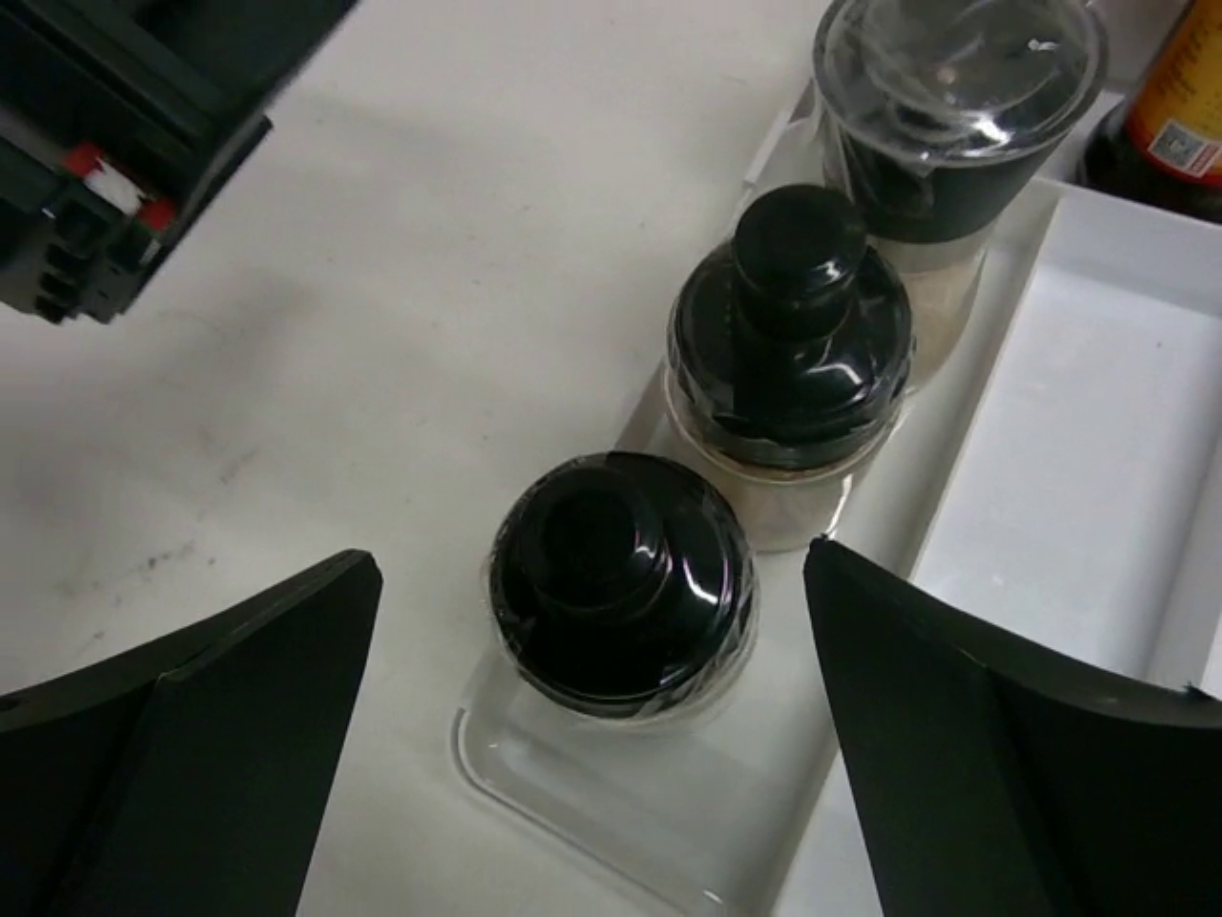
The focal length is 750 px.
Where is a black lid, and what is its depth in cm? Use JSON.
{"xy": [621, 581], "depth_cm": 15.1}
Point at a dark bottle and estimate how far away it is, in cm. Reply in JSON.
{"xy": [1156, 151], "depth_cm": 24.8}
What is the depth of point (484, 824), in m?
0.253
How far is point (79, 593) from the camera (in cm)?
30.5
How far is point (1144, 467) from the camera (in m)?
0.258
